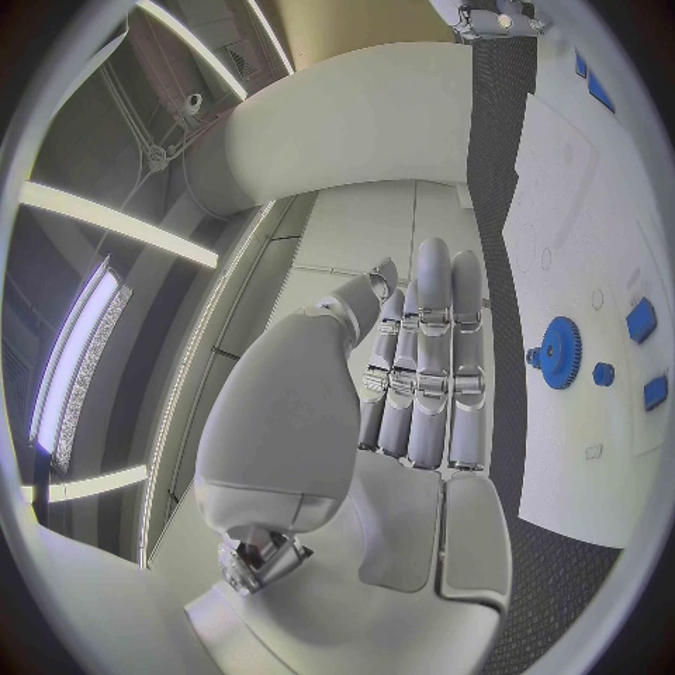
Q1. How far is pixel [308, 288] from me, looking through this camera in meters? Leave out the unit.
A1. 1.23

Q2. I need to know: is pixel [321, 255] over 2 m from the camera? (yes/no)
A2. no

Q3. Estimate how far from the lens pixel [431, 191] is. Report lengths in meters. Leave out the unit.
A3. 1.27

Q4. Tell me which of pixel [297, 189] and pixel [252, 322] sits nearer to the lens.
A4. pixel [297, 189]

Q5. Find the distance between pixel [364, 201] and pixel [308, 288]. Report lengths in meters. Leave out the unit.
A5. 0.74

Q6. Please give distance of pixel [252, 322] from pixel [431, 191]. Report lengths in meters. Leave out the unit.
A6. 1.73

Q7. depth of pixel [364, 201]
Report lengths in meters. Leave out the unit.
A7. 1.36

